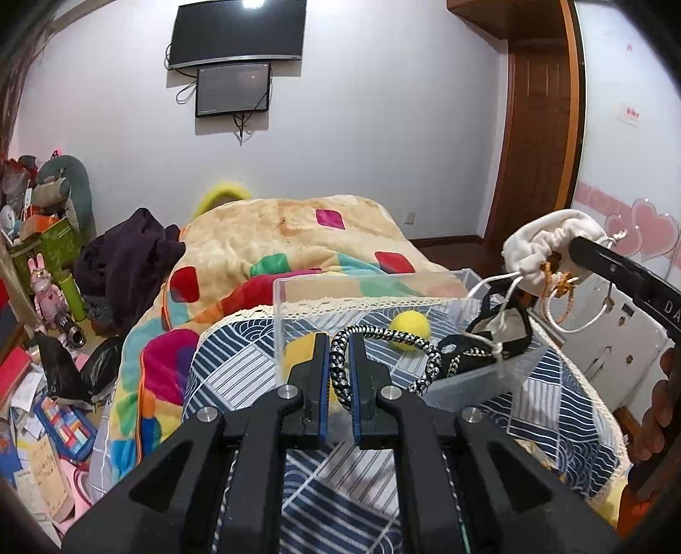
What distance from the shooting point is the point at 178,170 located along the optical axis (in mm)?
1128

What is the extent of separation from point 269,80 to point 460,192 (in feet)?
5.337

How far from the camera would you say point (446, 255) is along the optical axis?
1.946 meters

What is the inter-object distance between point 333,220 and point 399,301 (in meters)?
0.453

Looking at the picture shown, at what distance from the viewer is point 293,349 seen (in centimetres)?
18.9

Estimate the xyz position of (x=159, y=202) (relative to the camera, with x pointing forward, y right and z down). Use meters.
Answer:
(1.163, -1.017, -0.413)

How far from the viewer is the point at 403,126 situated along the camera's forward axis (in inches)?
57.18

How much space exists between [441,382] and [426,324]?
11.3 cm

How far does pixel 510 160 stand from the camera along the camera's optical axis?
5.385ft

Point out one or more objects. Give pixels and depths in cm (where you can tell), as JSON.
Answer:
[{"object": "clear plastic box", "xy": [297, 290]}, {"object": "pouch", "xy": [549, 243], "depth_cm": 12.9}, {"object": "blue-and-white patterned cloth", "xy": [340, 469], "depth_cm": 16.4}, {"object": "black-and-white braided cord", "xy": [408, 341]}, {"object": "dark strap", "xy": [489, 337]}, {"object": "colourful blanket", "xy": [297, 230], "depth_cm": 67.4}]

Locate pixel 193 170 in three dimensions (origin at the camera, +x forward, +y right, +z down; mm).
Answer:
(1167, -798, -568)

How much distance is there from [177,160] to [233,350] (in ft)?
4.356

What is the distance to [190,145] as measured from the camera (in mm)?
1091

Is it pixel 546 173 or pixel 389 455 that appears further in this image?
pixel 546 173

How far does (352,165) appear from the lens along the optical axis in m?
1.491

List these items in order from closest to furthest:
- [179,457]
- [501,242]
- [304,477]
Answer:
[179,457], [304,477], [501,242]

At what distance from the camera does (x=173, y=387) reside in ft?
1.125

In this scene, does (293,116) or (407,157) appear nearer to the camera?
(293,116)
